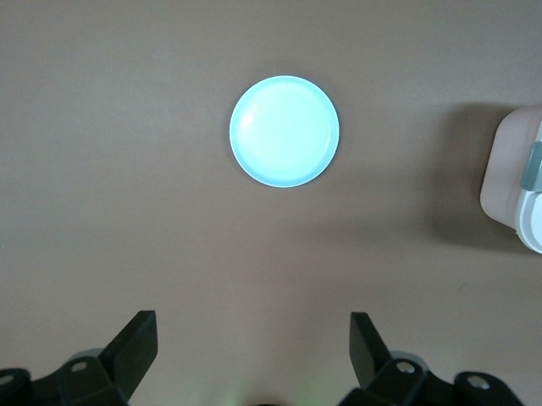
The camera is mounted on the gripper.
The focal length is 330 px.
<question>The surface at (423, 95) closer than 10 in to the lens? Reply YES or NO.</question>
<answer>NO</answer>
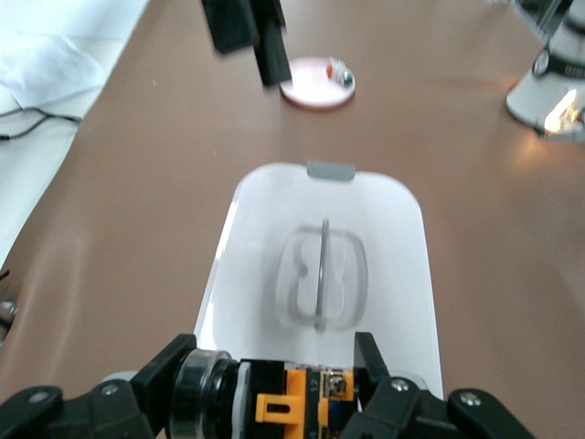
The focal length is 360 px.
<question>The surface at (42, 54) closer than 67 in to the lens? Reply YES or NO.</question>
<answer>YES</answer>
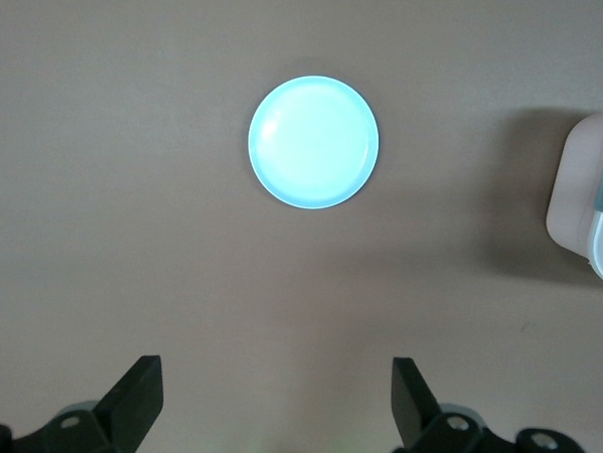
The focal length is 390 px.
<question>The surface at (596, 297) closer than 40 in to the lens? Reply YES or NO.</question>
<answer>YES</answer>
